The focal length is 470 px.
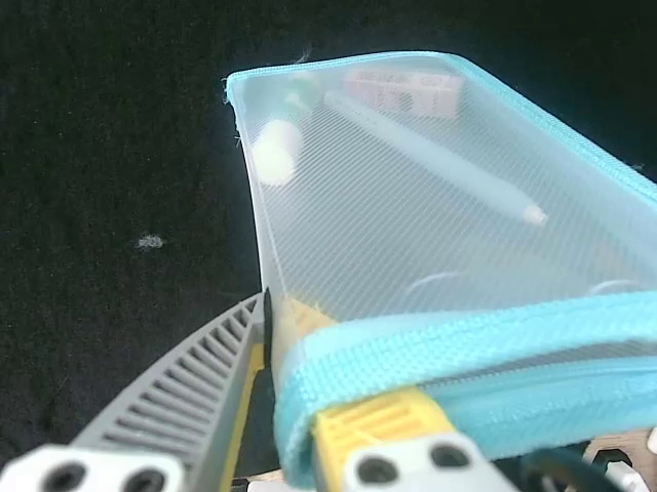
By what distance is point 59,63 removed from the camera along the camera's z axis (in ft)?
0.872

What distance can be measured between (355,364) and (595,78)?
26.8 cm

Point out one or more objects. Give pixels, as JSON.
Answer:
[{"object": "pouch", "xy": [411, 205]}]

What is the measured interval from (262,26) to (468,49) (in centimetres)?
12.1

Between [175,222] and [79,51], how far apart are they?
0.110m

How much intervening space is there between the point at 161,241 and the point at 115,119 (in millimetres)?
74

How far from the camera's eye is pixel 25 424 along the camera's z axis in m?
0.272

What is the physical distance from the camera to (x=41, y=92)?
0.266m

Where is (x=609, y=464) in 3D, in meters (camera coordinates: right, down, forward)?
(0.173, 0.133, 0.274)

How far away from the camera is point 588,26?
10.83 inches

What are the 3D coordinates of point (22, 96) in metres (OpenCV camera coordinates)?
(-0.167, -0.081, 0.266)

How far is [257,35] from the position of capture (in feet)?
0.883

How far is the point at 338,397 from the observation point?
9.0cm

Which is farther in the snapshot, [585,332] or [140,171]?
[140,171]

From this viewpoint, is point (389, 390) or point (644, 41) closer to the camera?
point (389, 390)

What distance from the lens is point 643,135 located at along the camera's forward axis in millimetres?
279

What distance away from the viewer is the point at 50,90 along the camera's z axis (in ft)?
0.873
